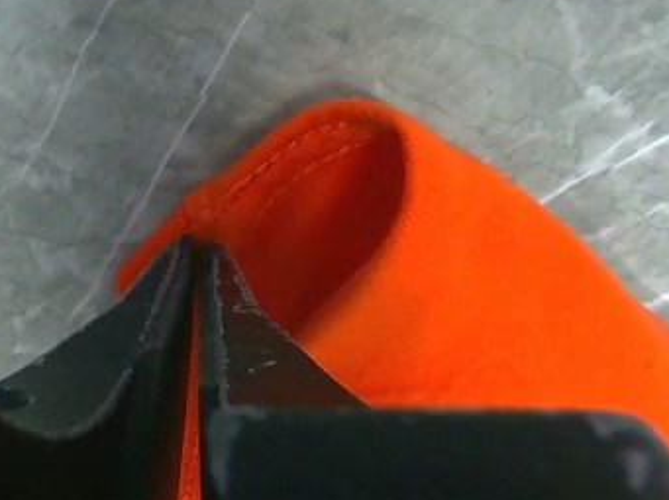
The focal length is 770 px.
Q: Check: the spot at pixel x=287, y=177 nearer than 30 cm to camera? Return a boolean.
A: True
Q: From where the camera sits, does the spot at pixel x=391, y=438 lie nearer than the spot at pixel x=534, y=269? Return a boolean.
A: True
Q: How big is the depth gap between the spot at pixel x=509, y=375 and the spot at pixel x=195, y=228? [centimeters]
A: 2.2 cm.
